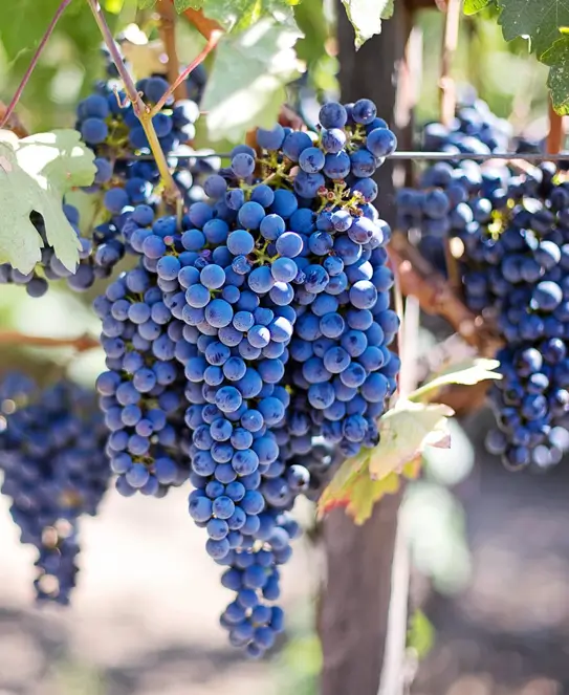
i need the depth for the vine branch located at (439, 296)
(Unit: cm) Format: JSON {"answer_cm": 74.8}
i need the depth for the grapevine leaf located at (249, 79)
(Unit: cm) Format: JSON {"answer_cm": 54.2}
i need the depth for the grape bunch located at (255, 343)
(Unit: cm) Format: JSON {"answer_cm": 57.3}
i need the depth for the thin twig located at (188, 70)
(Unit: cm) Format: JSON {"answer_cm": 56.3}
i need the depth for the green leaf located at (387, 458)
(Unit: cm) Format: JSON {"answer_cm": 62.9}
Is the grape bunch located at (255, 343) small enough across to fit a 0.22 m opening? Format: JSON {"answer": true}
